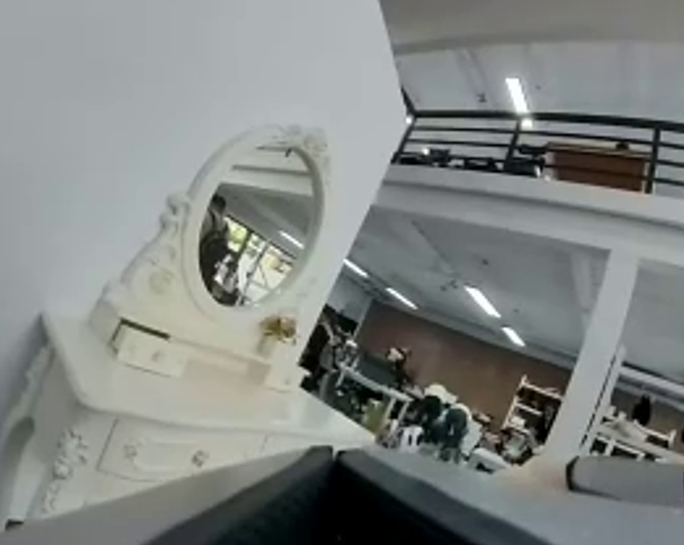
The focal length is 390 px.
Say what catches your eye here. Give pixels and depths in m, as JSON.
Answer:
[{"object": "vanity", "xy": [155, 410], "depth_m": 0.687}]

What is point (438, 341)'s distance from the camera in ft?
25.154

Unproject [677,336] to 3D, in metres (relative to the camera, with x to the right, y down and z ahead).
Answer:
(3.820, 0.762, 3.686)

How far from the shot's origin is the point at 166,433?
700 mm

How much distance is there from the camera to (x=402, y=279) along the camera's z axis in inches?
265.66

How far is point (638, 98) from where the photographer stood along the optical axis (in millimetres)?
4804

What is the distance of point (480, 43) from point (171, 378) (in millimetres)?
5339

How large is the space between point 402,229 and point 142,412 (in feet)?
14.801

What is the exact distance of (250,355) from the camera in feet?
4.346

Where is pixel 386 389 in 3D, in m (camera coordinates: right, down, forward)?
(0.776, 2.038, 6.694)

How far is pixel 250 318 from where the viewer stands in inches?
51.35

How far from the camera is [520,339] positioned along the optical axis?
22.844ft

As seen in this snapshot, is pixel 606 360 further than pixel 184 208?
Yes

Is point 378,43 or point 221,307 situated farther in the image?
point 378,43

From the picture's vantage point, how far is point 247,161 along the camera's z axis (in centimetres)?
127.1

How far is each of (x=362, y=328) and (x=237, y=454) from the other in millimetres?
6869

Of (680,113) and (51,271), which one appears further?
(680,113)

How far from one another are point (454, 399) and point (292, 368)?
6722 millimetres
